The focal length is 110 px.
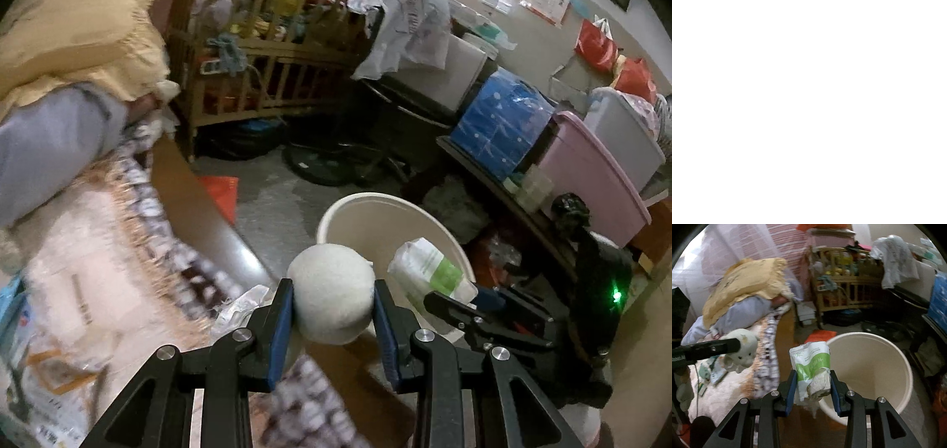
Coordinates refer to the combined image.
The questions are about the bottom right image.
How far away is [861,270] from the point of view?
2.391 ft

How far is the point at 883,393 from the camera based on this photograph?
0.289m

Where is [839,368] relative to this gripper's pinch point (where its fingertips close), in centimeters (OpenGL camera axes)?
(10.5, -4.6, -24.7)

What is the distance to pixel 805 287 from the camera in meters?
1.327

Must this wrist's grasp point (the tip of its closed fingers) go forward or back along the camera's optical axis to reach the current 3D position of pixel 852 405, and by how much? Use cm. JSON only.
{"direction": "back", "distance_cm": 6.5}

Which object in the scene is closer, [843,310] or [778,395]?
[778,395]

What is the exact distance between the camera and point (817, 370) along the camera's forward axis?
0.108 meters

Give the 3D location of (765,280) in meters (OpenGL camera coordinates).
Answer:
(-0.207, 0.306, -0.391)

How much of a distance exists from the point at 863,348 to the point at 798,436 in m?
0.311

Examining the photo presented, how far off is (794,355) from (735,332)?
0.320 feet

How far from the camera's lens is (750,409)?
0.198ft

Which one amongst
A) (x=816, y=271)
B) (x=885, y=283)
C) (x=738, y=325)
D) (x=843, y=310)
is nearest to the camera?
(x=738, y=325)

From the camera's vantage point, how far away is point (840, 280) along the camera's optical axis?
0.803 metres

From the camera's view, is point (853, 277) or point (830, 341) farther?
point (853, 277)

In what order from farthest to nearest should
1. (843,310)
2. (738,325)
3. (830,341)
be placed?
(843,310)
(738,325)
(830,341)

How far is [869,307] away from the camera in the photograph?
39.06 inches

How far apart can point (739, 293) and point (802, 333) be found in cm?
76.4

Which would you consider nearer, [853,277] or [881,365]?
[881,365]

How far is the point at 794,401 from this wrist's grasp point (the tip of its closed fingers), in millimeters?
38

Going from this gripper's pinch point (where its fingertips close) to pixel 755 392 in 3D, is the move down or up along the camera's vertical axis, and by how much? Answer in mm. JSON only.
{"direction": "down", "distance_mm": 67}

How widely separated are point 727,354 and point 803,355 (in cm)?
11.5

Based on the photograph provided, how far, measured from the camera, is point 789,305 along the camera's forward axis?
1.714 ft

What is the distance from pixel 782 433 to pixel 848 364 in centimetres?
31.5

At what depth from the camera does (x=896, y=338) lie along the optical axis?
0.812 m

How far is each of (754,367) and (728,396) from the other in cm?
11.6

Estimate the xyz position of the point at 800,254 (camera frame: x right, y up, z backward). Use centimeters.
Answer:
(-12.8, 126.4, -106.1)

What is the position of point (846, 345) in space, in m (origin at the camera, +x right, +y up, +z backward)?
(0.112, 0.002, -0.320)
